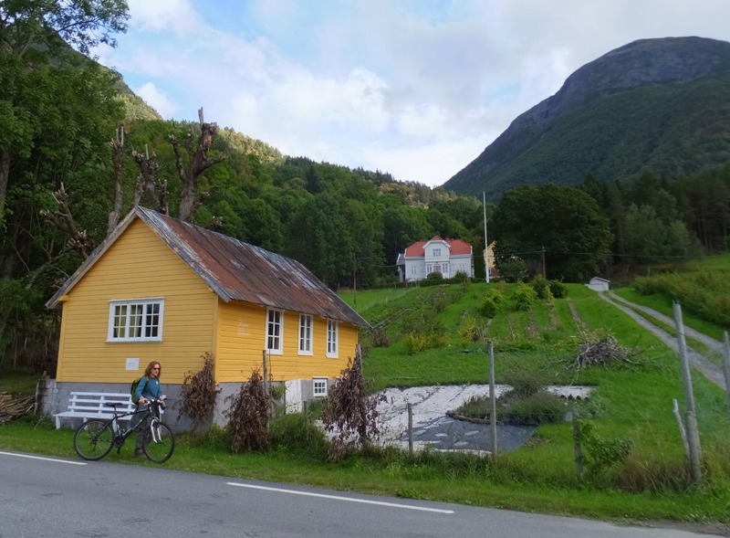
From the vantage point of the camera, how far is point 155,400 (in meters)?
10.5

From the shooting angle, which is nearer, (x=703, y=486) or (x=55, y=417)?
(x=703, y=486)

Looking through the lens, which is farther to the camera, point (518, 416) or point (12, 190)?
point (12, 190)

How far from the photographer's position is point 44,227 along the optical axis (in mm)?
24016

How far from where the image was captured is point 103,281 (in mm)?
16766

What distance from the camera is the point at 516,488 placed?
827cm

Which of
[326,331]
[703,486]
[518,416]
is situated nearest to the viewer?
[703,486]

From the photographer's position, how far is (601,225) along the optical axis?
66.1m

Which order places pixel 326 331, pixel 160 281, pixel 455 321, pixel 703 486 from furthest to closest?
1. pixel 455 321
2. pixel 326 331
3. pixel 160 281
4. pixel 703 486

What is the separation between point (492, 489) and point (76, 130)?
22367mm

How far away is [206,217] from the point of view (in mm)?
63688

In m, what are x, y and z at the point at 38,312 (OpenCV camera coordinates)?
(-14.16, 1.90, 24.50)

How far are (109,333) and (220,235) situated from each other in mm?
5237

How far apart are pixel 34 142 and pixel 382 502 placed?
22088mm

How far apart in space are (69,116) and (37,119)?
1541 mm

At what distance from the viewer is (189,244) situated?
16312 millimetres

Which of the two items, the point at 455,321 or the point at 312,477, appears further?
the point at 455,321

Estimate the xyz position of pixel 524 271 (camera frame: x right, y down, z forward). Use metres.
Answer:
(18.30, 0.31, 64.88)

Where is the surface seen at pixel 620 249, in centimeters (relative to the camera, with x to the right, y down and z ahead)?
(3334, -250, 7350)

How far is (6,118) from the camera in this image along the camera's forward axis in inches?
798

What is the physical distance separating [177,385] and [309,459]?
5.86 m

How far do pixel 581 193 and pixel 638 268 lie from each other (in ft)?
38.8

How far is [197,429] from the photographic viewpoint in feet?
43.9
